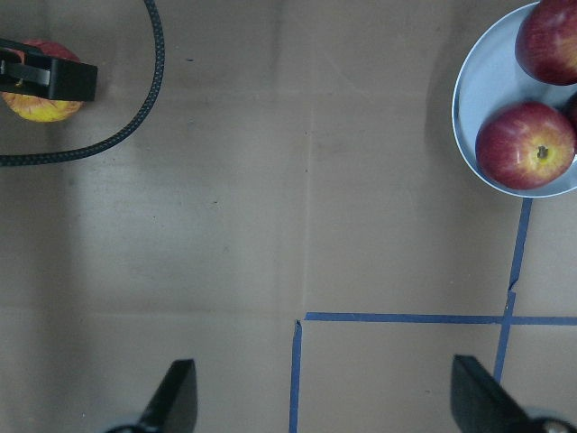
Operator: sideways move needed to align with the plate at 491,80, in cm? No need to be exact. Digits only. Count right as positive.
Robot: 18
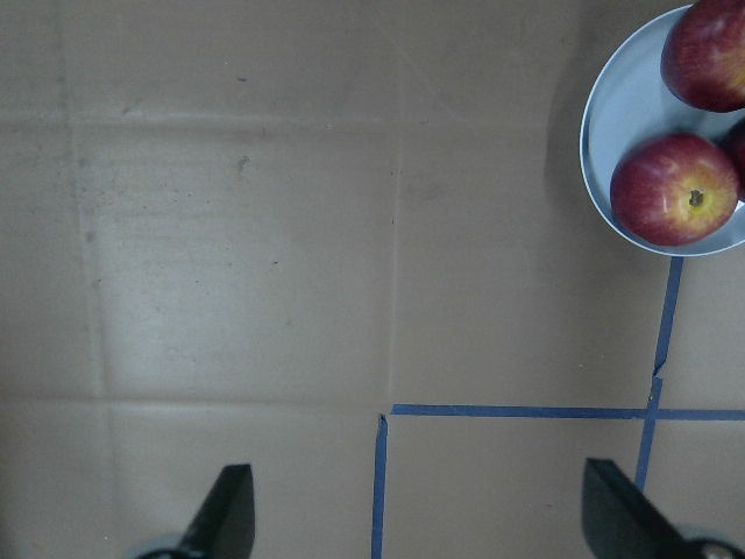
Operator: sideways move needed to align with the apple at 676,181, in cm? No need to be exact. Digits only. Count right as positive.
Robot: 19
